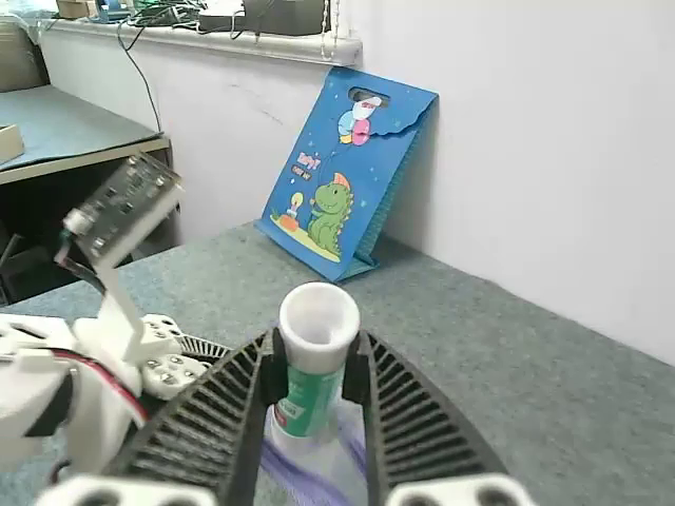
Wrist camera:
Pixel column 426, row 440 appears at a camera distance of 8.7 centimeters.
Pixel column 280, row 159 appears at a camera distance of 86.4 centimeters.
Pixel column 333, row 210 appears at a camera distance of 62.7 centimeters.
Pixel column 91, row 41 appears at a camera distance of 139.9 centimeters.
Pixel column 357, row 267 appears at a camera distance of 61.3 centimeters.
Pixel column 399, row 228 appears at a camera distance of 69.7 centimeters.
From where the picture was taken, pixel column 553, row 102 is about 47.9 centimeters away.
